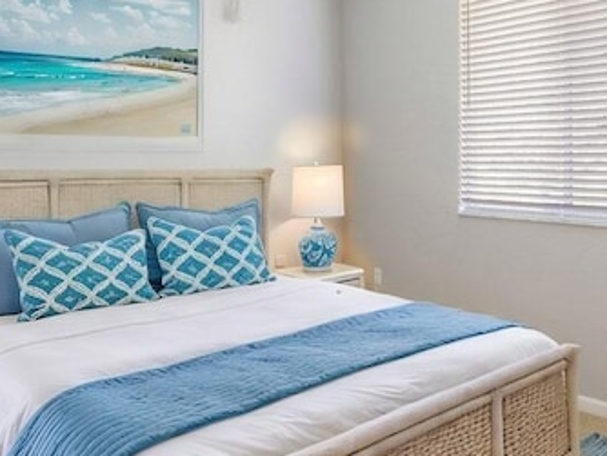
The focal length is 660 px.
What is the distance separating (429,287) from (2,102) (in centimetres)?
262

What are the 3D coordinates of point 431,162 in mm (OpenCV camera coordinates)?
(811, -414, 4067)

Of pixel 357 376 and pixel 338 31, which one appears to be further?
pixel 338 31

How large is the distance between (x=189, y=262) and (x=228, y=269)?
0.20 metres

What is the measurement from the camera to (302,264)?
14.0 ft

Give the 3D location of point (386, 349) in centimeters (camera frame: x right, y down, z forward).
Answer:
(29, 42, 232)

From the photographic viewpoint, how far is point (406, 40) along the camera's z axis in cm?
413

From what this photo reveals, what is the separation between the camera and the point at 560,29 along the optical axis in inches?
130

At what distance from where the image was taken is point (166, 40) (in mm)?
3789

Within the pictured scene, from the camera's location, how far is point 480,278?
151 inches

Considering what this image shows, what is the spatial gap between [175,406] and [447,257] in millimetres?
2489

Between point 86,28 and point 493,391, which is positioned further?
point 86,28

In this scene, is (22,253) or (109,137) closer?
(22,253)

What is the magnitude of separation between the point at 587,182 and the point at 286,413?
2164mm

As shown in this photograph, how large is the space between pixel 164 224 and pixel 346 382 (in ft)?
5.26

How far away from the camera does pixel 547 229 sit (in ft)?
11.3

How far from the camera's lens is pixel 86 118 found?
3.57 metres

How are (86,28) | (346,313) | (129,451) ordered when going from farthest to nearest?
(86,28), (346,313), (129,451)

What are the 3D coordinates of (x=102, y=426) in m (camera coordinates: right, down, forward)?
(-0.50, 0.49, 1.77)

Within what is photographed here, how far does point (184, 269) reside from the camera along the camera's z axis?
326 centimetres

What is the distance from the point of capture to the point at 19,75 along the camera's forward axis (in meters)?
3.35

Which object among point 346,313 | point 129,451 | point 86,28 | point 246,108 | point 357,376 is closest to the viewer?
point 129,451

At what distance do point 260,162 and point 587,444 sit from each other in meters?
2.47
